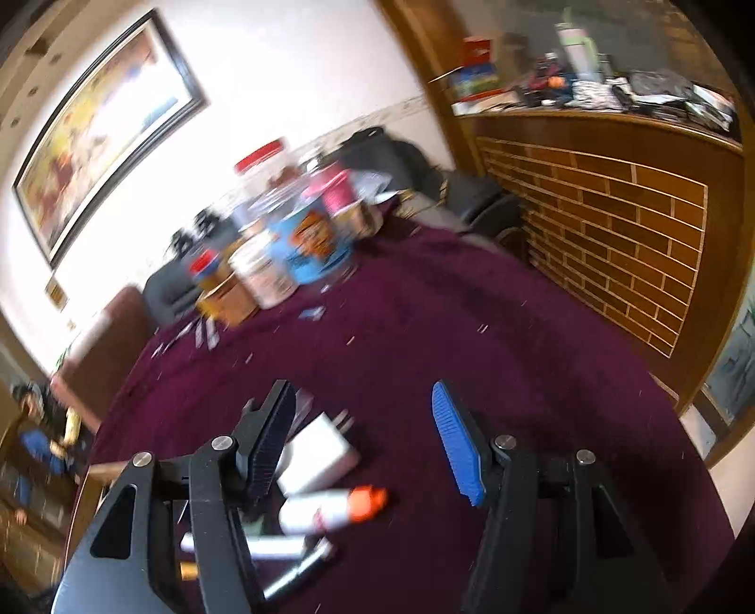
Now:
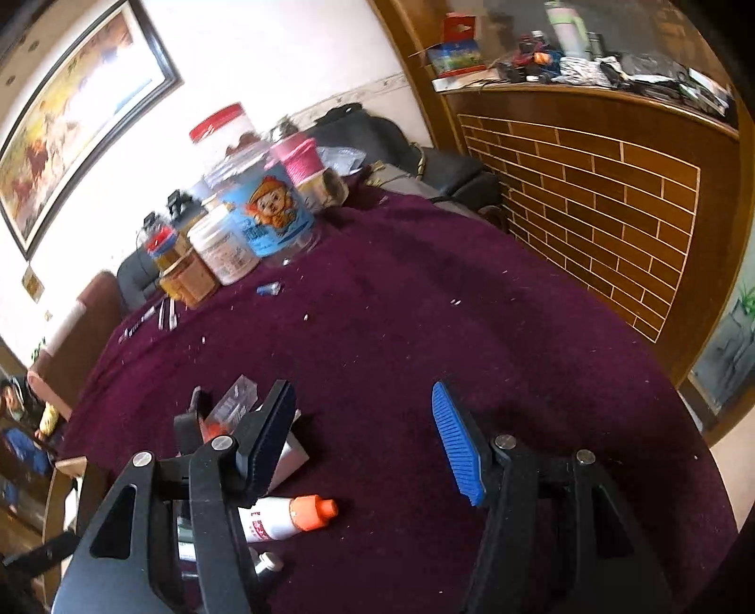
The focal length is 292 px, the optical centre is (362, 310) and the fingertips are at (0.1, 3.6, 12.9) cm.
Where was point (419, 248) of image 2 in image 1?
[449, 281]
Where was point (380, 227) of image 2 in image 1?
[414, 259]
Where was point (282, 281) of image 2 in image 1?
[324, 307]
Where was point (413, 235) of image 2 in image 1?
[444, 270]
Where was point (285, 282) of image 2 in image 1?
[326, 307]
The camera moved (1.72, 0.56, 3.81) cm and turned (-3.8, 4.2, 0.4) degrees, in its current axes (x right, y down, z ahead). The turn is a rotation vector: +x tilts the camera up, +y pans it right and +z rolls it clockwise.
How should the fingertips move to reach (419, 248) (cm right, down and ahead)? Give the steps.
Match in image 1: (449, 281)
Lens distortion: too large to triangulate
Depth ~ 25.3 cm
Right of the camera ~ 5.1 cm
Down from the camera ~ -5.5 cm
From the fingertips = (right, down, depth) - fingertips = (5.1, -5.5, 25.3) - (0.1, 3.6, 12.9) = (5.0, -9.1, 12.4) cm
Would the fingertips close on that exact spot? no
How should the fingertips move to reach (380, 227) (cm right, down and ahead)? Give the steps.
Match in image 1: (414, 259)
Lens distortion: too large to triangulate
Depth ~ 30.1 cm
Right of the camera ~ 1.9 cm
Down from the camera ~ -8.8 cm
From the fingertips = (right, down, depth) - fingertips = (1.9, -8.8, 30.1) - (0.1, 3.6, 12.9) = (1.8, -12.4, 17.2) cm
Would the fingertips close on that exact spot? no
